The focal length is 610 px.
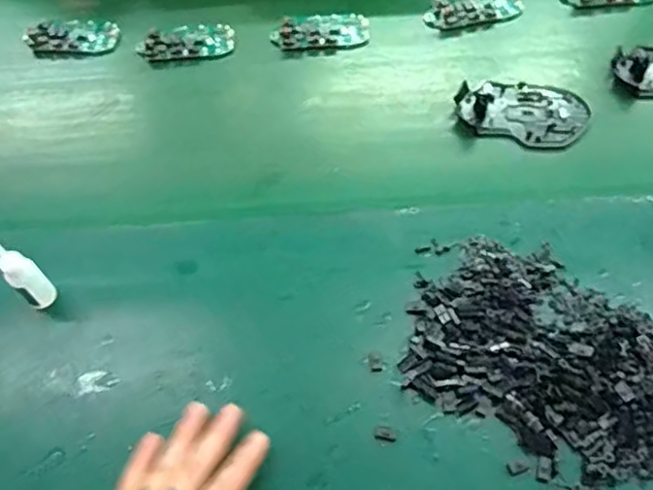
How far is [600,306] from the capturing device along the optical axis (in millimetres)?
457

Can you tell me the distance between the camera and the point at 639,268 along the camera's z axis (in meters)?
0.473

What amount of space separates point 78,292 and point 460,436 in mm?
307

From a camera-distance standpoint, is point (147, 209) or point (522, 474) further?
point (147, 209)

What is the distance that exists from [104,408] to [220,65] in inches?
14.03

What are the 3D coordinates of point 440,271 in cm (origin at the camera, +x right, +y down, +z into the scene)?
(8.7, 2.0, 47.5)

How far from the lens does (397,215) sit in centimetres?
50.8

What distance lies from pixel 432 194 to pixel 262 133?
0.548ft

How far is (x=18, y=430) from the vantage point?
42.3cm

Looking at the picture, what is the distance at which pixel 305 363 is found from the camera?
1.464ft

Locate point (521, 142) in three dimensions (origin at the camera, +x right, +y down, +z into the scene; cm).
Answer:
(17.3, -9.1, 55.0)

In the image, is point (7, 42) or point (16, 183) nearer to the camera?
point (16, 183)

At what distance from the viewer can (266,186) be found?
53.0cm

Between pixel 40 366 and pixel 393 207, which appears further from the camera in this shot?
pixel 393 207

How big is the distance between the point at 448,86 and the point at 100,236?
0.349 m

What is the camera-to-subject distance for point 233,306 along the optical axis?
0.472 m

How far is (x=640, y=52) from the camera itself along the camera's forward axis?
597mm

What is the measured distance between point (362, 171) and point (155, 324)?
0.218 metres

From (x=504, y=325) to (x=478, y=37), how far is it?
32.4cm

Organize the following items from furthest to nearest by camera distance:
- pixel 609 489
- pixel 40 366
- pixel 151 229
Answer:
1. pixel 151 229
2. pixel 40 366
3. pixel 609 489

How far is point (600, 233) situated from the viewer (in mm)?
491

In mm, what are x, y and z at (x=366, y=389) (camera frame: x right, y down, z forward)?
(28, 101, 432)

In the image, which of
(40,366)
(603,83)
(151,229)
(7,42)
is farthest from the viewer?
(7,42)
